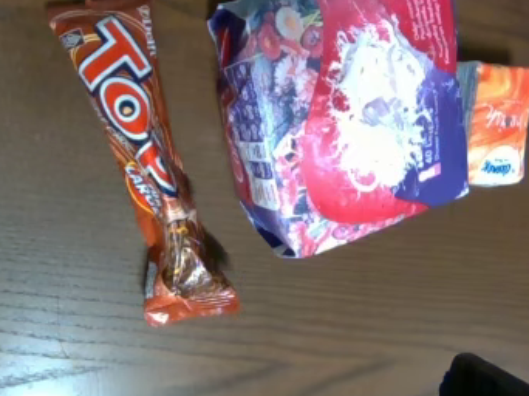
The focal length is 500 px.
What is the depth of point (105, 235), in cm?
27.6
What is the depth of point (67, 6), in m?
0.248
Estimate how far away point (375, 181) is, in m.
0.249
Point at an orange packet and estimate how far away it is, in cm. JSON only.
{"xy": [101, 27], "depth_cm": 23.4}
